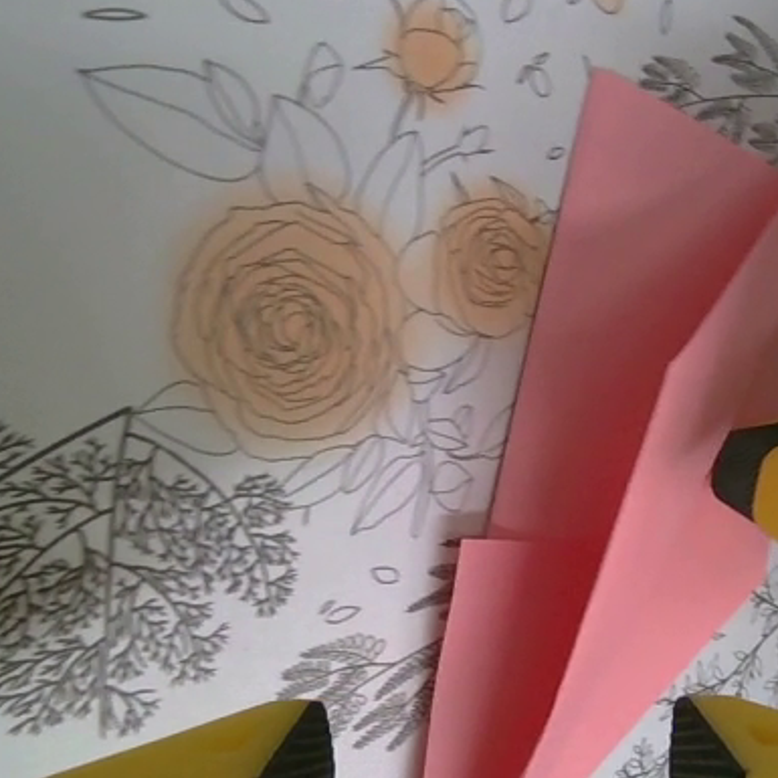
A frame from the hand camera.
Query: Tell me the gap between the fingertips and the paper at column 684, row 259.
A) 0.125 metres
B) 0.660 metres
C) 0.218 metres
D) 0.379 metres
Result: A
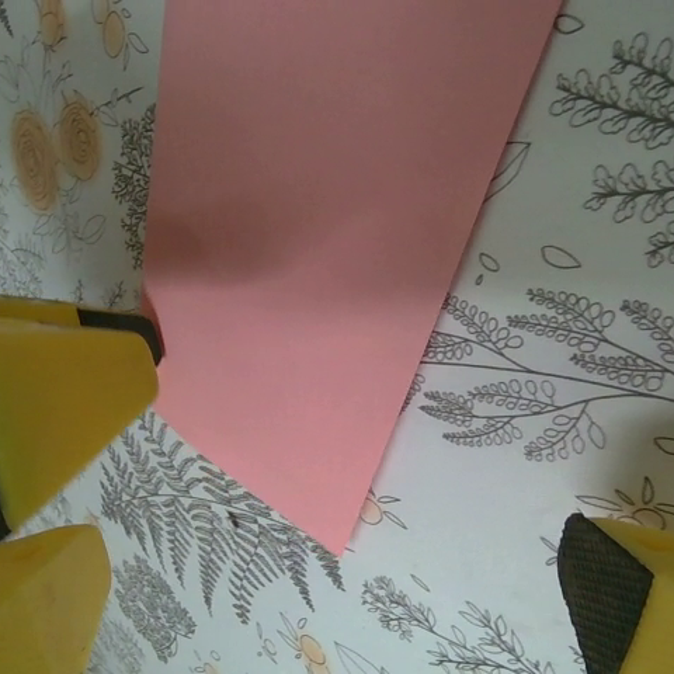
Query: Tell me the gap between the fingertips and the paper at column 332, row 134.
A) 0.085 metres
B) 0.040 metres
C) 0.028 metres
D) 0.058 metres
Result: A
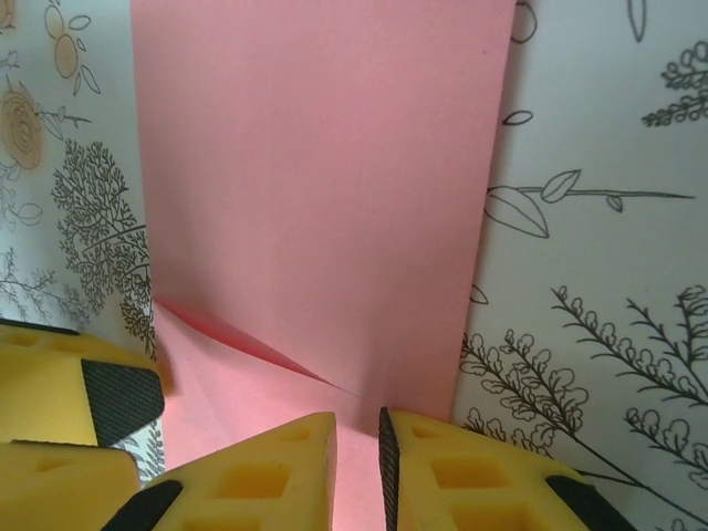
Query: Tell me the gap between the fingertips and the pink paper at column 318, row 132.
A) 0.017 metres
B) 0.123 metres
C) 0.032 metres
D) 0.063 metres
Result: D
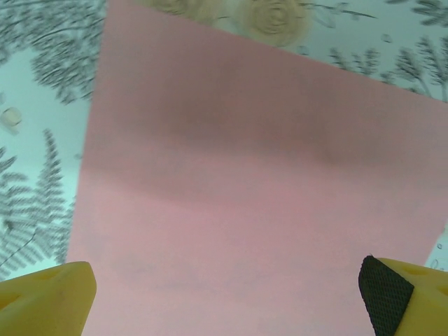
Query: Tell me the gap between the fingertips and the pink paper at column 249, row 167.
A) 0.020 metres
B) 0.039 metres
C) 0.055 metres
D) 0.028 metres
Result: C
